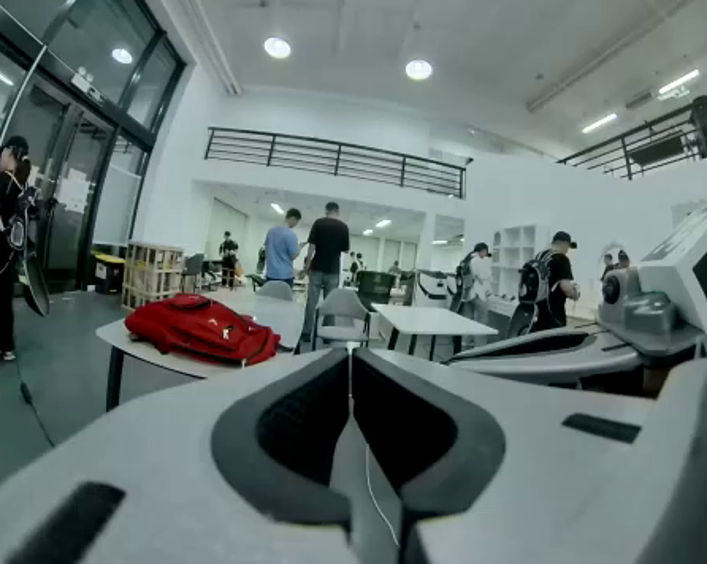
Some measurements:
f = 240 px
what's the real distance the point at (333, 149) to the point at (419, 201)
Report lengths in metres. Round it. Just the number.
Answer: 2.1
I'd like to know which is nearer the camera: the point at (368, 67) or the point at (463, 205).
Answer: point at (368, 67)
Can you measure the point at (179, 184) to the point at (463, 205) (metres)? Round it. Just the number.
Answer: 5.8
I want to know how far the point at (179, 184) is from the camera. Report lengths in metres. Round it. Just the number.
Answer: 3.6
Which object lies further away from the lens, the point at (436, 48) or the point at (227, 168)?
Answer: point at (227, 168)
Measure the straight-line distance from the point at (227, 168) to the point at (368, 67). Report lengths in metres. Round it. Just the number.
Answer: 3.6
Give me the depth of the point at (419, 201). Report lengths in metres. Round it. Just the number.
Answer: 4.7
Depth estimate for the point at (333, 149), please. Report lengths in metres. Round it. Just the number.
Answer: 4.4
